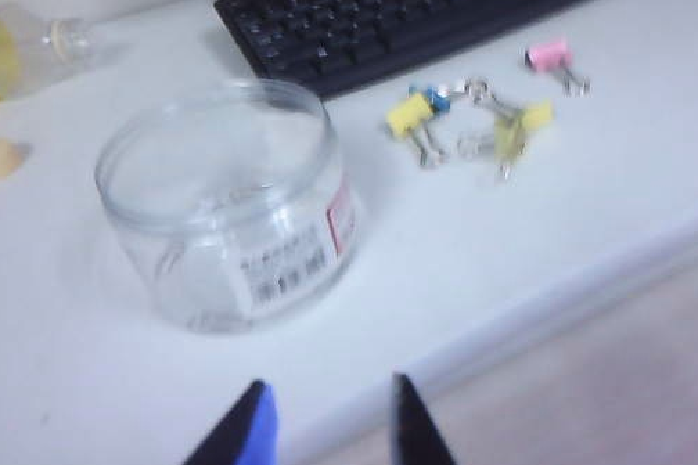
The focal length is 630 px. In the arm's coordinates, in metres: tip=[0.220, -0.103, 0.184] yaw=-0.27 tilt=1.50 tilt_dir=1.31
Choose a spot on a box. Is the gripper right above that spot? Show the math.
Box: at (233, 205)
Where the gripper would land: below the image
Error right in the image ~ -0.061 m
Error up in the image ~ 0.122 m
Image right, in the arm's axes = (cos(yaw), sin(yaw)) = (cos(-0.27), sin(-0.27)) = (0.964, -0.267)
Image up, in the arm's axes = (-sin(yaw), cos(yaw)) = (0.267, 0.964)
Move = error right * image right + error up * image up = -0.061 * (0.964, -0.267) + 0.122 * (0.267, 0.964) = (-0.026, 0.134) m
Goal = tip + move = (0.220, -0.103) + (-0.026, 0.134) = (0.194, 0.031) m
Length of the move = sqrt((-0.026)**2 + 0.134**2) = 0.136 m
Lined up (within 0.02 m)? 0.136 >= 0.02, so no
